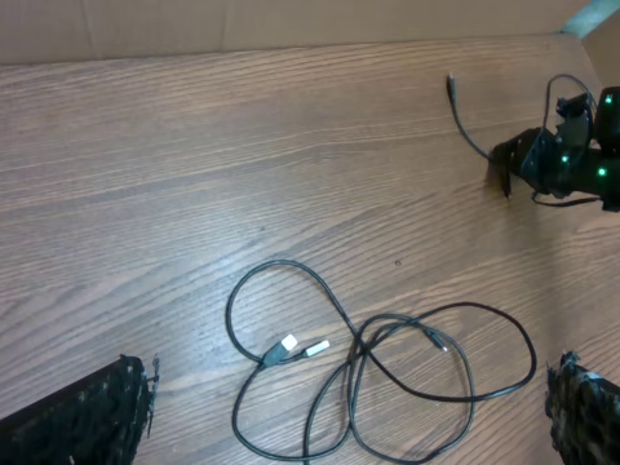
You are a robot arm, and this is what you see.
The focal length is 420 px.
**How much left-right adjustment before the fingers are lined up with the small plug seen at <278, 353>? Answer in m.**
left: 0.085

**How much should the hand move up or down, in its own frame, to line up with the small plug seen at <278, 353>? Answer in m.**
down: 0.248

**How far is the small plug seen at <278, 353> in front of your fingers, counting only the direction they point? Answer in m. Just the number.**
0.284

